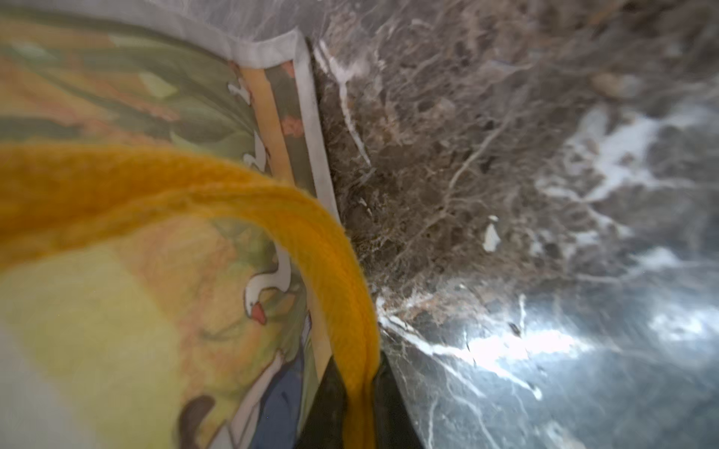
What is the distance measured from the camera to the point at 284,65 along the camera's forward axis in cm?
14.8

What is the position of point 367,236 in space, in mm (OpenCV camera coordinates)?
(5, 8, 146)

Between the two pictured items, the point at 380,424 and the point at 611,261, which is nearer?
the point at 380,424

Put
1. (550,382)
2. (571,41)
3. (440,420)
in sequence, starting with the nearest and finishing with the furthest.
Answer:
(571,41), (550,382), (440,420)

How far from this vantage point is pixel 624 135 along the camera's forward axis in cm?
8.0

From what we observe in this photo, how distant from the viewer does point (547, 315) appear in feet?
0.34

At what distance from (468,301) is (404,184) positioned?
0.200 feet

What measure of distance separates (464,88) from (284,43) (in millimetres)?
107

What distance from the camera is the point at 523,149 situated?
0.10m

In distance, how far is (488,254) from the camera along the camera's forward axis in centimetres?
11.1

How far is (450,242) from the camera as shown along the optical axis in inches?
4.69

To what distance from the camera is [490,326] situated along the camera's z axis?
11.6 centimetres

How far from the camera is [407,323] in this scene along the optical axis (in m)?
0.14

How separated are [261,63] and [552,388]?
0.21 meters

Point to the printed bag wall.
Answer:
(136, 291)

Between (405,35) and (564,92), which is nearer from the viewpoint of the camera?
(564,92)

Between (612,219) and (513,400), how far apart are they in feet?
0.28

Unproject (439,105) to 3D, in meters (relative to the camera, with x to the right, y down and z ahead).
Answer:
(0.035, -0.048, 0.110)
